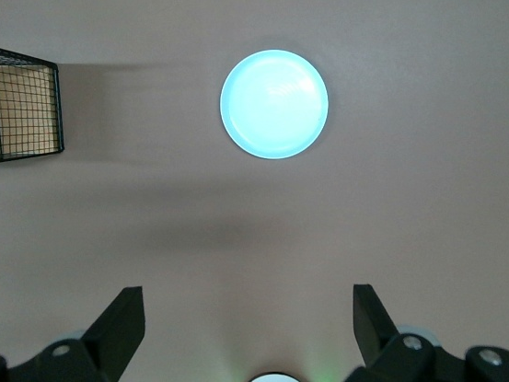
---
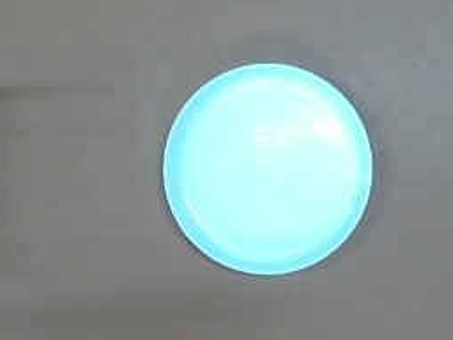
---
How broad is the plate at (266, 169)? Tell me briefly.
I'd estimate 18.7 cm.

